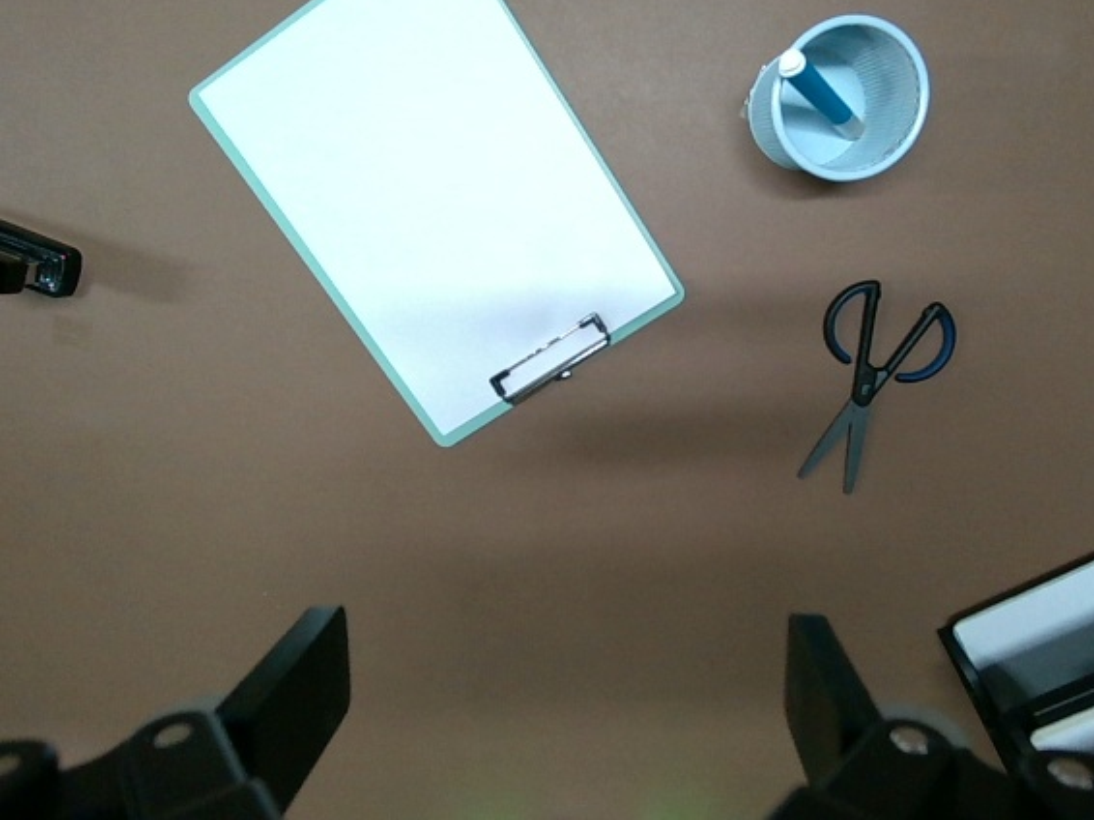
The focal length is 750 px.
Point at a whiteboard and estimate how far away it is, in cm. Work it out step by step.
Position in the image: (397, 124)
Opposite edges: (314, 1), (556, 337)
Size in the image = √((556 - 314)² + (337 - 1)²) = 414 px
Physical size ≈ 28.2 cm
Distance from the camera = focal length · physical size / size in the image = 750 · 28.2 / 414 = 51.1 cm
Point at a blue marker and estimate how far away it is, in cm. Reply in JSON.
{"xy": [797, 70], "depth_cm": 40.1}
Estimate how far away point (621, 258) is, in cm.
53.9
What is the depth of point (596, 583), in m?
0.601
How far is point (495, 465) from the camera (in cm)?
57.9
